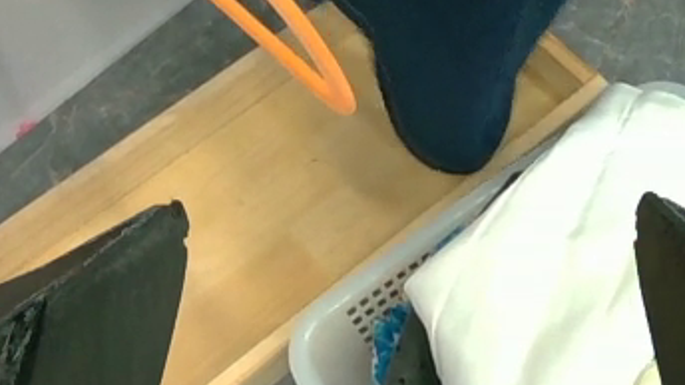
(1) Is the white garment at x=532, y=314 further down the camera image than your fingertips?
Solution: Yes.
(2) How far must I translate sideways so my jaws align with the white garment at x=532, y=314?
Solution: I'd say 6.7 centimeters right.
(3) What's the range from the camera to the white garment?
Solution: Around 44.1 centimeters.
